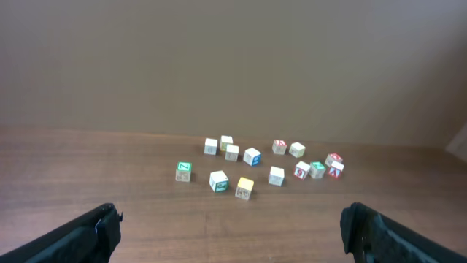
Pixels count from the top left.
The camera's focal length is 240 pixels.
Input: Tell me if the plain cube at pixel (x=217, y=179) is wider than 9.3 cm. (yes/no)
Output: No.
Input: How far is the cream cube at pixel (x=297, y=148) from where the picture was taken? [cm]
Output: I'd estimate 66.0 cm.
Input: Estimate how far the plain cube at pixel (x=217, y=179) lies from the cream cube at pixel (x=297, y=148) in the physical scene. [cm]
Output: Somewhere around 27.3 cm.
